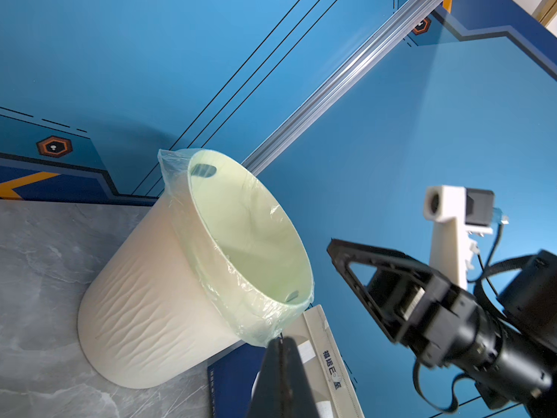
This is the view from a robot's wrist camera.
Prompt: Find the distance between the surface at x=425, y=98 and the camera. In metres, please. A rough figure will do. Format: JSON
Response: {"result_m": 0.62}

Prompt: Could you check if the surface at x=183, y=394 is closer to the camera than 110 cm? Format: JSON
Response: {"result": true}

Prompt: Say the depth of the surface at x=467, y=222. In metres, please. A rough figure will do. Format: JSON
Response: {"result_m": 0.22}

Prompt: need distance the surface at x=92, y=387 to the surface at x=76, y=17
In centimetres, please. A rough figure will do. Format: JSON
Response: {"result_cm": 46}

